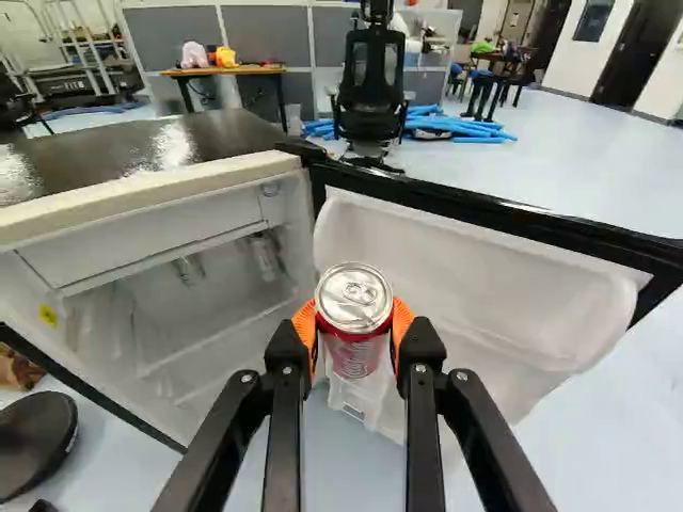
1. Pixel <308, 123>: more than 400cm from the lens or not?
No.
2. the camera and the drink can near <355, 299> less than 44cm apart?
Yes.
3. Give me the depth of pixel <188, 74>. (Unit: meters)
About 2.055m from the camera.
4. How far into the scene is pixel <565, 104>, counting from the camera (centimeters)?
About 529.3cm.
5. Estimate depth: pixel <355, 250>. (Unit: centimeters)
It's roughly 41.4cm from the lens.
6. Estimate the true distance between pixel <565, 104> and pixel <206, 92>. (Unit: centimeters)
677.9cm or so.
